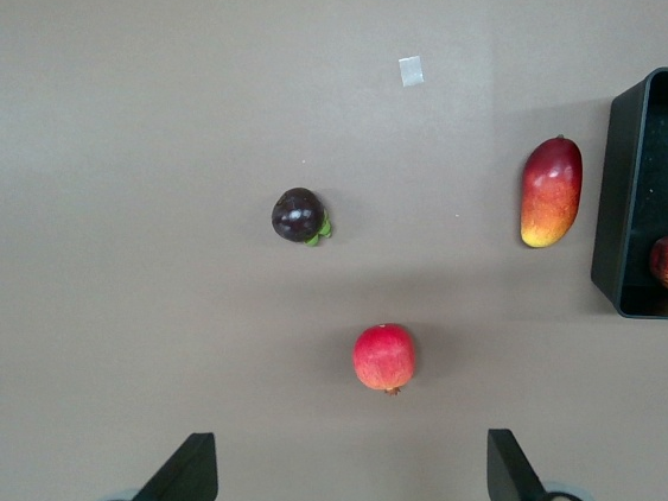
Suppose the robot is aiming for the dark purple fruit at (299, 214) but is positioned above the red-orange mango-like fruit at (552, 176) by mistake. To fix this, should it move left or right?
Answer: Left.
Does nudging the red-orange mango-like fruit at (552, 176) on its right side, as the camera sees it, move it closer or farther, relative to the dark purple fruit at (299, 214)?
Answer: Closer.
